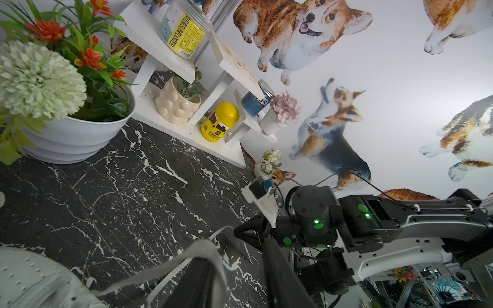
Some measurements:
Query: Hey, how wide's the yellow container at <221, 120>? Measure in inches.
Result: Approximately 2.7 in
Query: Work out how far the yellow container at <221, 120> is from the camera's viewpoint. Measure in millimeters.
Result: Approximately 501 mm
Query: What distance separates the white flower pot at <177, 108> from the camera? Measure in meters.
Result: Approximately 0.436 m
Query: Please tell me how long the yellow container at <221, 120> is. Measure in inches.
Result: Approximately 5.1 in
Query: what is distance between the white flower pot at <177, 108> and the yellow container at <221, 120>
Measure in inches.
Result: Approximately 4.9 in
